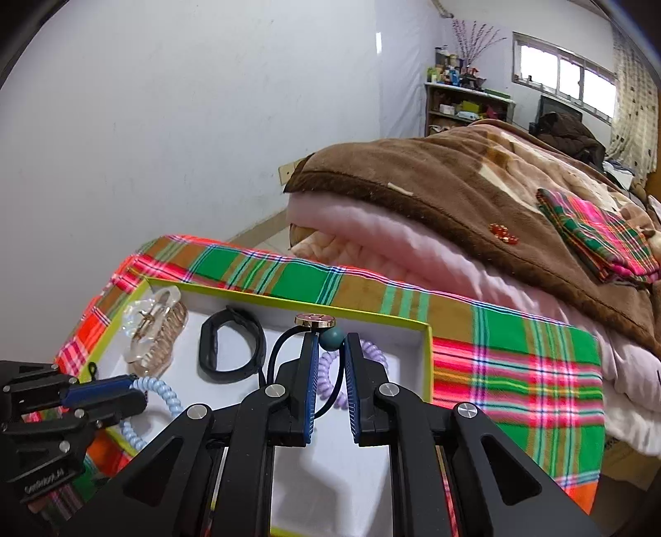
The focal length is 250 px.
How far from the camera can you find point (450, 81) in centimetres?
141.5

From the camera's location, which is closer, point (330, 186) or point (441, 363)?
point (441, 363)

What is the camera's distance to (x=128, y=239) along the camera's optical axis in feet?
2.265

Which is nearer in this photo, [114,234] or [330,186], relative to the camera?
[330,186]

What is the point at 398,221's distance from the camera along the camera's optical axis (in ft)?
1.095

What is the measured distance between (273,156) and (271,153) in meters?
0.020

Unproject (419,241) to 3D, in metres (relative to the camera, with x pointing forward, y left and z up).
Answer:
(0.322, -0.122, 0.049)

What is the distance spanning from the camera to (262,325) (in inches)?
8.17

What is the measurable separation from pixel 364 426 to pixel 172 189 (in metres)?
0.956

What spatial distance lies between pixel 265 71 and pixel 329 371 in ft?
3.561

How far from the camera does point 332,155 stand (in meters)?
0.419

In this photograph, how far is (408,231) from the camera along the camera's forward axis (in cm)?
32.8

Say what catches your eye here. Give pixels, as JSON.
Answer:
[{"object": "thin black hair cord", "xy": [276, 351]}]

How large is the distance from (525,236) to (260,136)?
3.223 feet

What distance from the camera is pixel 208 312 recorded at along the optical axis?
22.0 cm

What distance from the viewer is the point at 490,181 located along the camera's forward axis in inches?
16.39

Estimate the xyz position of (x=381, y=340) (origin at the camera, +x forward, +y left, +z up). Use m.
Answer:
(0.182, -0.040, -0.047)

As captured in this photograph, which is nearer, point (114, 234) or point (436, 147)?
point (436, 147)
